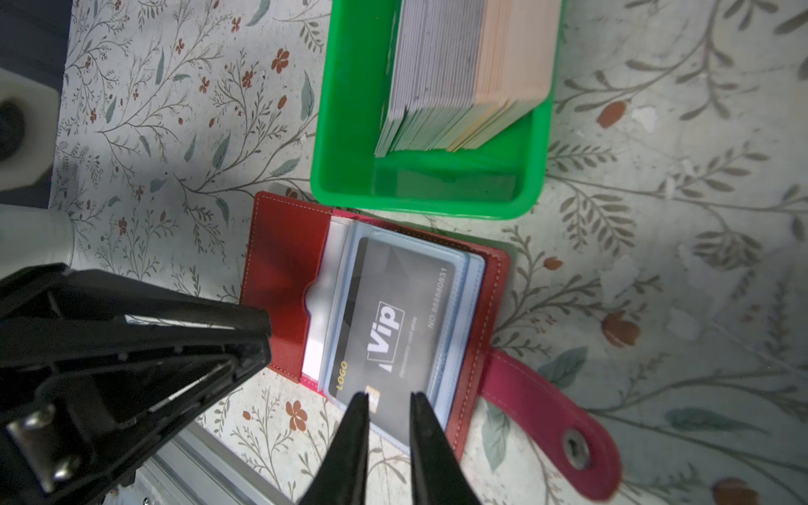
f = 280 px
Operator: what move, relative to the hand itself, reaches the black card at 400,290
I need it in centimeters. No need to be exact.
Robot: right: 1 centimetre, up: 1 centimetre, forward: 6 centimetres
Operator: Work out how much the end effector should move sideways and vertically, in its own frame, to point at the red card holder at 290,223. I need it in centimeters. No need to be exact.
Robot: left: 6 centimetres and up: 2 centimetres
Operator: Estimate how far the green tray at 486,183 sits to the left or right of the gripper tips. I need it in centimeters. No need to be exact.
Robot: right: 5 centimetres
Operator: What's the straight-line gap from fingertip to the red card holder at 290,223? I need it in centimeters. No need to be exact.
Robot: about 12 centimetres
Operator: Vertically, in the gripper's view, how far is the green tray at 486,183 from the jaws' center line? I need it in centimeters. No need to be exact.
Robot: up: 5 centimetres
